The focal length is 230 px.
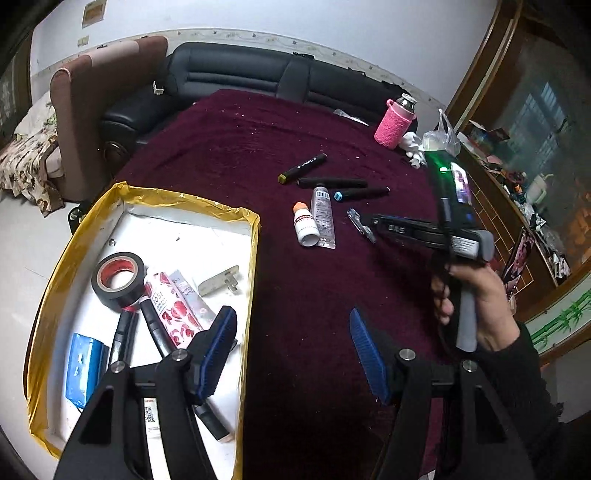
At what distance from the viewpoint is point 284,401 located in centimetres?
16.8

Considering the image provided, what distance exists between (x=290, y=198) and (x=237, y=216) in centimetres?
11.1

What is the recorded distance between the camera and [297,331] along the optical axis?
214 millimetres

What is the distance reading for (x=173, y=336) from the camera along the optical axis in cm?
15.8

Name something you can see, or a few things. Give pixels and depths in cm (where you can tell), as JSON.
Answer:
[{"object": "rose hand-cream tube", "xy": [170, 310], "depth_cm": 16.1}, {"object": "yellow-rimmed white box", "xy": [255, 236], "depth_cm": 22.1}, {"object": "blue pack", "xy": [85, 369]}, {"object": "black tape roll", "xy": [118, 283]}, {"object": "pink-sleeved bottle", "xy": [395, 124], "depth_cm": 52.6}, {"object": "brown armchair", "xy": [96, 85]}]

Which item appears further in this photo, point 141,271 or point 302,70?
point 302,70

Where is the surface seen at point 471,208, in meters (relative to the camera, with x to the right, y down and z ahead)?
(0.158, -0.036, 0.154)

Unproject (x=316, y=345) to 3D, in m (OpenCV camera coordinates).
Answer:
(0.022, 0.095, 0.210)

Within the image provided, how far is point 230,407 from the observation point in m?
0.148

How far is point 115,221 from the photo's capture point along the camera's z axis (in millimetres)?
203

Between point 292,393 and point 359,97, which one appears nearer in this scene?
point 292,393

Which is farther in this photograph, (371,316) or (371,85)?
(371,85)

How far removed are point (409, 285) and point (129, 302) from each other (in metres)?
0.336

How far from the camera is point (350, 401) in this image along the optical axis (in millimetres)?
181

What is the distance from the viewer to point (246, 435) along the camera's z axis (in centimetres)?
14.0

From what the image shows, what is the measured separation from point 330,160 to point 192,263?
0.339 m

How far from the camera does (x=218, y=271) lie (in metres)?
0.197

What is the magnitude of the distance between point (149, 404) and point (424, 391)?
0.626ft
